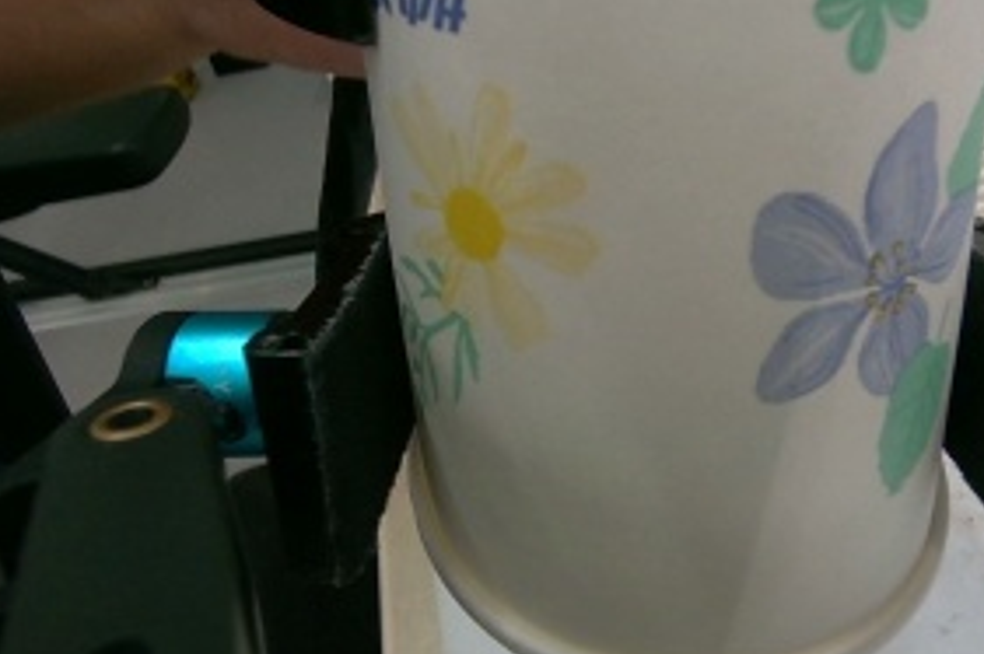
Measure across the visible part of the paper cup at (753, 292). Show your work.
Real size ≈ 5.9 cm
Endpoints: (400, 292), (961, 292)
Size in the image = 961 − 400 = 561 px
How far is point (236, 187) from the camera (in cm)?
171.1
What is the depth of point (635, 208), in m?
0.065
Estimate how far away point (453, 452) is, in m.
0.086
